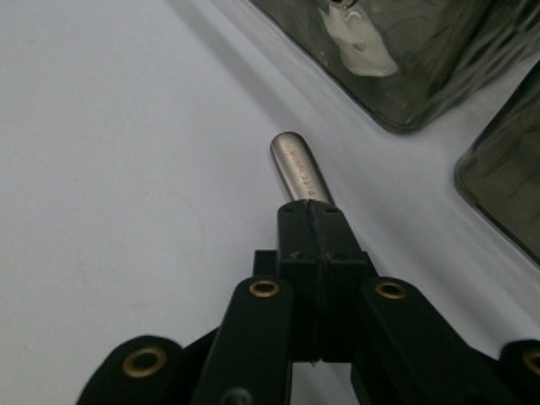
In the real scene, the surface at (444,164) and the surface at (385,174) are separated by 0.022 m, point to point.
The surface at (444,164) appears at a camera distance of 0.128 m.
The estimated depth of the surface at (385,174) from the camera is 0.126 m.
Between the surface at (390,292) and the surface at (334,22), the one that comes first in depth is the surface at (390,292).
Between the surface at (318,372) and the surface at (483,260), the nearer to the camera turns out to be the surface at (318,372).
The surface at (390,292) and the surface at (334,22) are 0.096 m apart.
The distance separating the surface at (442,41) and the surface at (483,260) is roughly 0.066 m.
